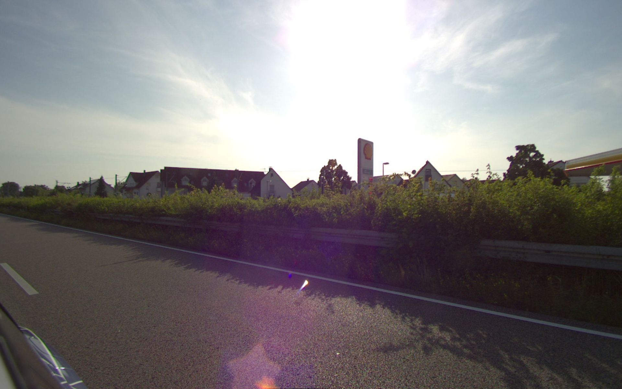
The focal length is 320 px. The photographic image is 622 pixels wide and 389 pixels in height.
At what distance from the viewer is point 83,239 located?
1239 centimetres

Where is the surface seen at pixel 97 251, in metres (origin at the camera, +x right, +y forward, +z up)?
(-6.08, 9.41, -1.64)

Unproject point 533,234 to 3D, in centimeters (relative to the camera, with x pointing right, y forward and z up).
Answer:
(342, 485, -60)

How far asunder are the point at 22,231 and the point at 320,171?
139 feet

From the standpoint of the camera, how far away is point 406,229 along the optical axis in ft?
19.8

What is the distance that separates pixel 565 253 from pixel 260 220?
6.21 m

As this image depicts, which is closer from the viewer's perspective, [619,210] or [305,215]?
[619,210]

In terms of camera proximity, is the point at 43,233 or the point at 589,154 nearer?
the point at 43,233

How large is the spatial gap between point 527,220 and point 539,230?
0.37 m

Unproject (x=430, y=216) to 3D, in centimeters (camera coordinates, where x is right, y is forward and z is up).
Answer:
(227, 590, -40)

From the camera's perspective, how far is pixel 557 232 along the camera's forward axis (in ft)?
15.2

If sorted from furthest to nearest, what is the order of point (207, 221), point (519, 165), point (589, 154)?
point (519, 165) > point (589, 154) > point (207, 221)

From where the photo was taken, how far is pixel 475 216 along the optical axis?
5308mm

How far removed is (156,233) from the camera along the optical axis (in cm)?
1202

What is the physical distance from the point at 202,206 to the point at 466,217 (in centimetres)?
810

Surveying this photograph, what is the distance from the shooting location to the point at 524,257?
4826mm

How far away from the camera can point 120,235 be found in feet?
45.0

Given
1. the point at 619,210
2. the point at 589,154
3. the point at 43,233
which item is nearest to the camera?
the point at 619,210

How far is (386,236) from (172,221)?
879cm

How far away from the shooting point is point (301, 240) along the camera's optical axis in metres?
8.58

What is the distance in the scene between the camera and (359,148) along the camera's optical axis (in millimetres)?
26983

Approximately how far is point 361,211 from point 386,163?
23741mm

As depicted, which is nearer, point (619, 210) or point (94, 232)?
point (619, 210)
